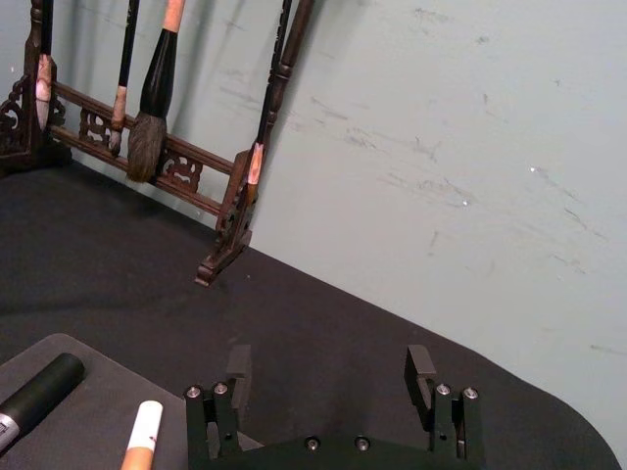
(1) Which one is closer to the lens, point (x=25, y=173) or point (x=506, y=92), in this image?
Solution: Point (x=506, y=92).
(2) Tell me the distance between point (x=502, y=289) and point (x=506, y=92). Measure in cm.
Solution: 18.8cm.
(3) Work out how far point (x=78, y=261) is from the camera's viewpoint. Measure in cm.
Solution: 33.5cm.
(4) What distance is point (x=339, y=81) from the camera at? Measure in cm.
Solution: 36.4cm.
(5) How far is point (x=339, y=81) to point (x=25, y=173)? Measure in cm.
Solution: 35.4cm.
(6) How far does the camera sit from point (x=515, y=300)? Measure in cm.
Solution: 38.6cm.
